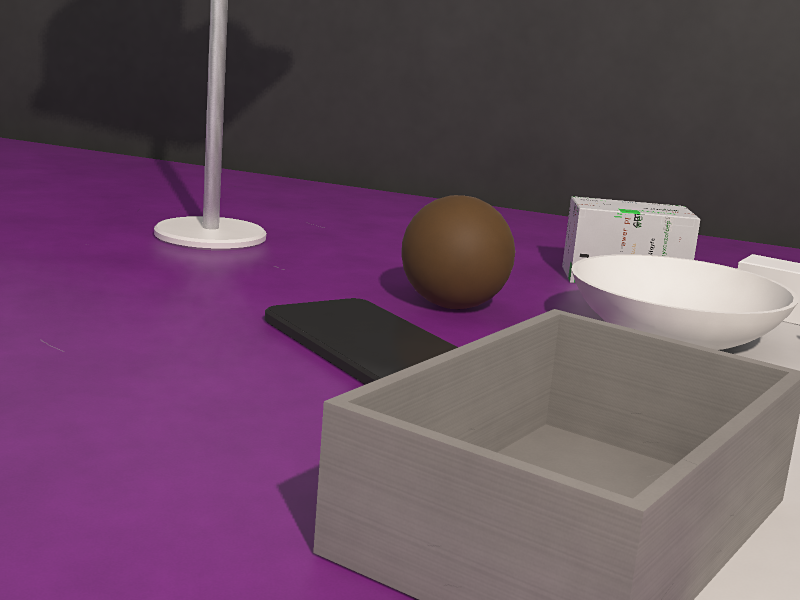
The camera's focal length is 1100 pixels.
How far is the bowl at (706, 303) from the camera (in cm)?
65.8
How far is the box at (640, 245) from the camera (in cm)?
78.2
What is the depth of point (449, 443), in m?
0.345
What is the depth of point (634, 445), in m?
0.491
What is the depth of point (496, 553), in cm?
34.1
